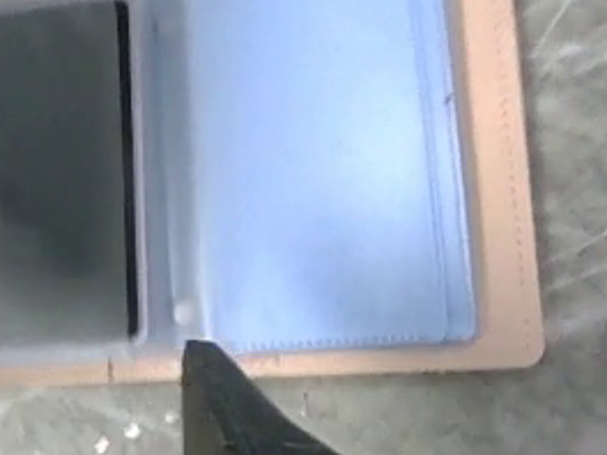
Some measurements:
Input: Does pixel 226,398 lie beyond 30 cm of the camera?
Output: nope
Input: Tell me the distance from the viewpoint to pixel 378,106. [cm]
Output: 23.7 cm
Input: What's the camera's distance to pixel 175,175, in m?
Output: 0.241 m
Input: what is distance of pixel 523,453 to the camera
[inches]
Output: 9.4 in
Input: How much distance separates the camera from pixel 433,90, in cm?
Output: 23.7 cm
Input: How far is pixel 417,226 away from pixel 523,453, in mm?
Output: 56 mm
